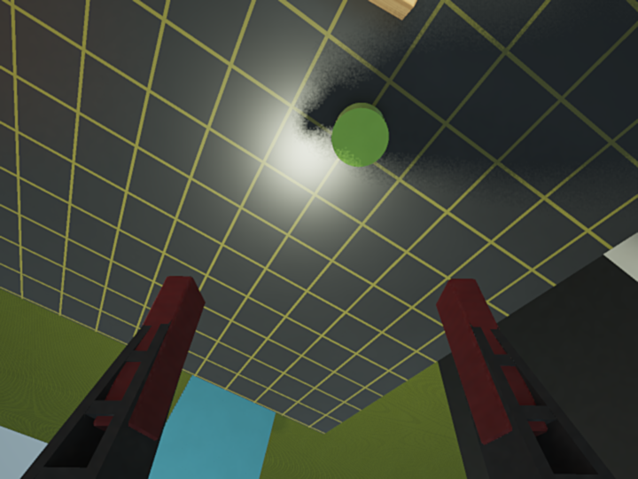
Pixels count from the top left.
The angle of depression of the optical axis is 57 deg.
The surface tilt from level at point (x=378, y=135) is 0 deg.
